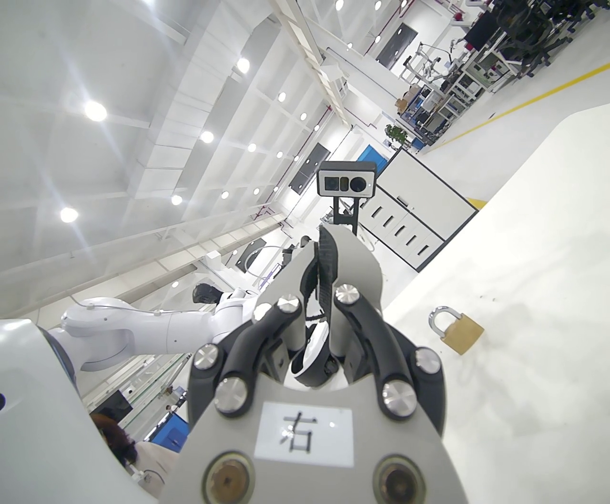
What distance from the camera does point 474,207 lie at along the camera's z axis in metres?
1.891

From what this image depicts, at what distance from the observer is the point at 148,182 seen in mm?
3615

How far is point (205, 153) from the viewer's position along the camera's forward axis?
418.1 cm

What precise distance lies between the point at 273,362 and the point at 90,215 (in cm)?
463.4

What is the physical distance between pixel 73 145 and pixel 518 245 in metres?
4.258

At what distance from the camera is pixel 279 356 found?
78 mm

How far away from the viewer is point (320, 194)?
267 mm

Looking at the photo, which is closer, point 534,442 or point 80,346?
point 534,442

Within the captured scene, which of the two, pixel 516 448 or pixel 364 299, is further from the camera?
pixel 516 448

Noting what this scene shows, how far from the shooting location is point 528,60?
9.743ft

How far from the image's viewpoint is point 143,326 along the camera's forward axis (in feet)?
1.393

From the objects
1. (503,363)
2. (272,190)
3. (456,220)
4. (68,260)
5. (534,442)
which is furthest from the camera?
(272,190)

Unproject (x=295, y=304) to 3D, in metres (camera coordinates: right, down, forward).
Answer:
(-0.005, 0.023, 0.082)

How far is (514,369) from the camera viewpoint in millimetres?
212

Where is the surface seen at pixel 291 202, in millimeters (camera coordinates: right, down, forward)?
(-527, -1070, 6589)

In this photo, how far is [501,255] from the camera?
1.097 ft

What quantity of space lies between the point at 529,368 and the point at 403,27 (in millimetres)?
7930

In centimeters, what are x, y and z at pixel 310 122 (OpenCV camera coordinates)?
(-0.5, -334.1, 646.6)

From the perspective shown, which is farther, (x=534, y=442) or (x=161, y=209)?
(x=161, y=209)

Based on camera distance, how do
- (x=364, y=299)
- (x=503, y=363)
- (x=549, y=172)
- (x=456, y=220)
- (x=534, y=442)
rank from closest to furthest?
(x=364, y=299) < (x=534, y=442) < (x=503, y=363) < (x=549, y=172) < (x=456, y=220)

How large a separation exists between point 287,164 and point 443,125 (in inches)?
159.43

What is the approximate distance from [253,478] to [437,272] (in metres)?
0.505

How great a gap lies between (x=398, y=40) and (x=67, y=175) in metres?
7.530
